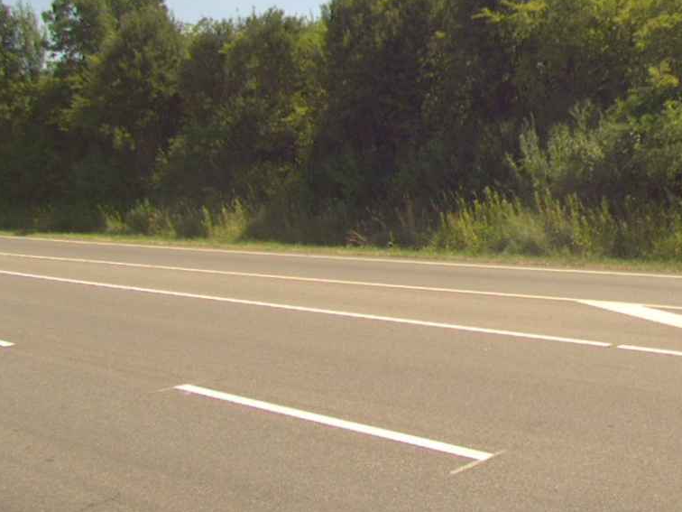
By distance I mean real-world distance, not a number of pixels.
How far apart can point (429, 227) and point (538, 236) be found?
164 inches

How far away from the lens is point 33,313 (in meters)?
12.0

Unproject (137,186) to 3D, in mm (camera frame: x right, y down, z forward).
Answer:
(-7385, -2534, 34076)

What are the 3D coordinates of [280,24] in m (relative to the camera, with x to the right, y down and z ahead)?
(-1.96, -7.33, 29.25)

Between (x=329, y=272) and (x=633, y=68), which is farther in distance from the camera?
(x=633, y=68)

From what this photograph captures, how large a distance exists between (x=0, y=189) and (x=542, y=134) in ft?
95.1

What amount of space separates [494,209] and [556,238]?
2140mm

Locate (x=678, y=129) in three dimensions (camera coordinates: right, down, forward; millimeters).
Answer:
(6710, -2411, 17146)

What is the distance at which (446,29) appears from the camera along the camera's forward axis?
82.2 ft

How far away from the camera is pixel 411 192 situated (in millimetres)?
24188

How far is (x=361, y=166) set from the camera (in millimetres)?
25609

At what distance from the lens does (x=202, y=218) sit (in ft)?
99.3

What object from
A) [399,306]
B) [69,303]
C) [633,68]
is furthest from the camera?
[633,68]

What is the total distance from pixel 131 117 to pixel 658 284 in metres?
24.6

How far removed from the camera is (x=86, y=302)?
1294cm

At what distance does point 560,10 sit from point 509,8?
148cm

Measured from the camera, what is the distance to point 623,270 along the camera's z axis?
1553cm

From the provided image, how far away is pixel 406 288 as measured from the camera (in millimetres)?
13529

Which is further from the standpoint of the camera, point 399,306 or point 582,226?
point 582,226

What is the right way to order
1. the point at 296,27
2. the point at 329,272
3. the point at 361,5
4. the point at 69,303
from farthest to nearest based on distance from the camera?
the point at 296,27, the point at 361,5, the point at 329,272, the point at 69,303

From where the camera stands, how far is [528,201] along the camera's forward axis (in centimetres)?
2112

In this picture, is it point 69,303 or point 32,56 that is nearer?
point 69,303

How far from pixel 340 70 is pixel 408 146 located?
11.6ft
